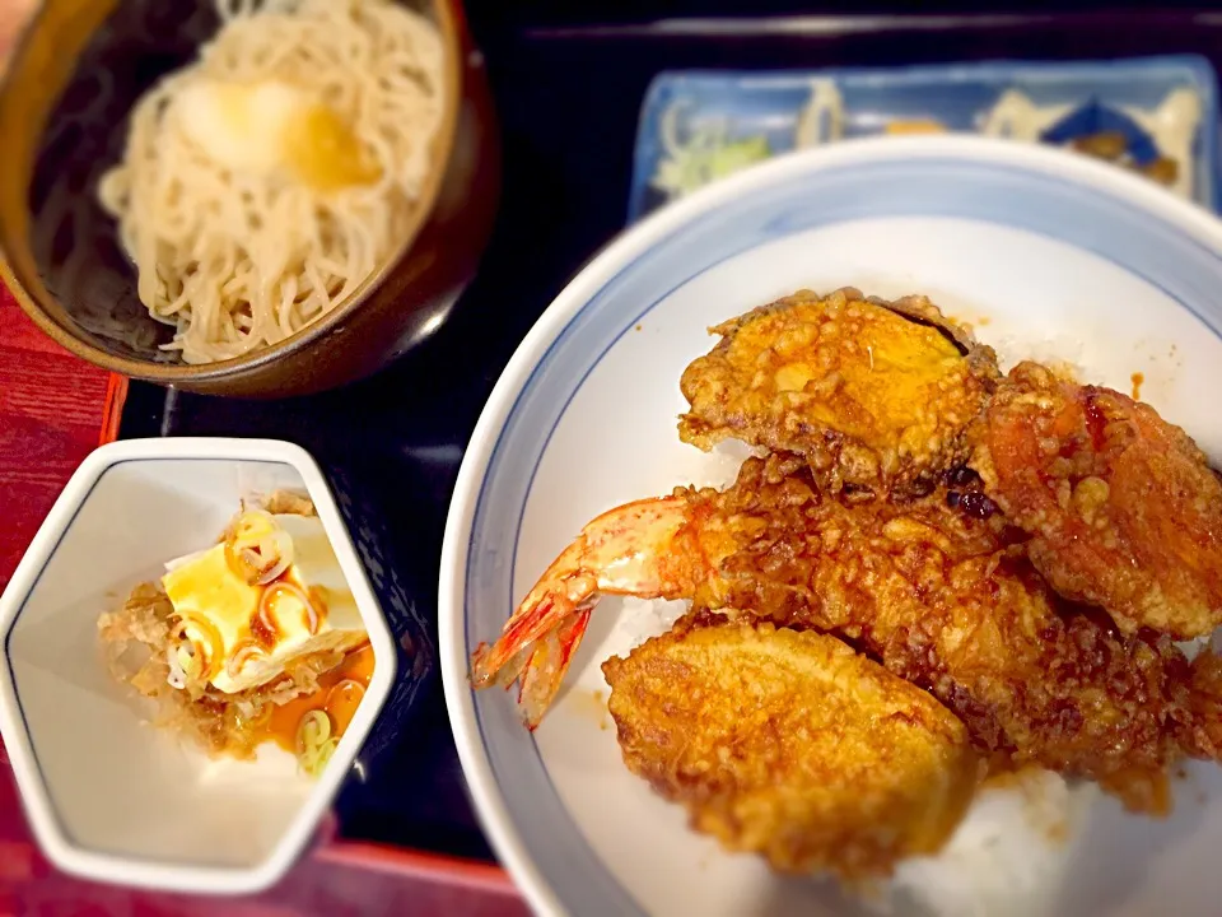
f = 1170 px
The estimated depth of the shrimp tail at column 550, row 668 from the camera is 0.23 m.
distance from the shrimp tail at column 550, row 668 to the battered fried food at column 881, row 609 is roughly 0.07 m
